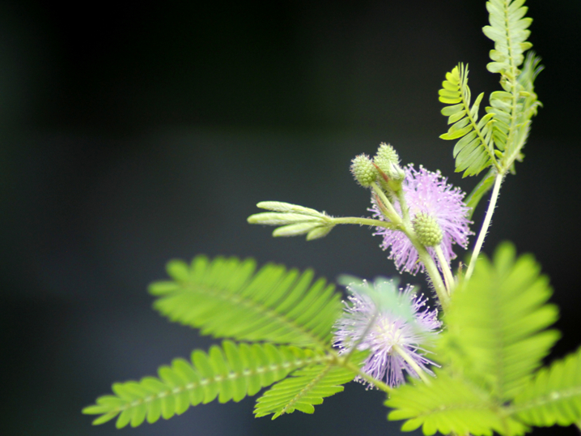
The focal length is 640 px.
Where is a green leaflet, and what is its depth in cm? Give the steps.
Position in the image: (201, 382)
Opposite edges: (82, 412), (319, 353)
Size in the image = √((319 - 82)² + (412 - 353)²) = 244 px
Real size ≈ 3.6 cm
Distance from the camera = focal length × real size / size in the image = 640 × 3.6 / 244 = 9.4 cm
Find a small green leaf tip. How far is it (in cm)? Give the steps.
Position in the image: (293, 220)
Opposite edges: (249, 215), (333, 227)
Size in the image = √((333 - 249)² + (227 - 215)²) = 85 px
Real size ≈ 1.5 cm
Distance from the camera = focal length × real size / size in the image = 640 × 1.5 / 85 = 11.3 cm
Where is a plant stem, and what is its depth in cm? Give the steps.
Position in the image: (485, 223)
Opposite edges: (468, 278), (501, 173)
Size in the image = √((501 - 468)² + (278 - 173)²) = 110 px
Real size ≈ 2.2 cm
Distance from the camera = focal length × real size / size in the image = 640 × 2.2 / 110 = 12.8 cm
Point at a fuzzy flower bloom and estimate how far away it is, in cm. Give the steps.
Position in the image: (388, 329)
Opposite edges: (341, 281), (430, 374)
Size in the image = √((430 - 341)² + (374 - 281)²) = 129 px
Real size ≈ 2.5 cm
Distance from the camera = focal length × real size / size in the image = 640 × 2.5 / 129 = 12.4 cm
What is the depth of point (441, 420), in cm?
8.9
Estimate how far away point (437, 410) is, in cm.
8.9
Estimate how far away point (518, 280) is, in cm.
7.3
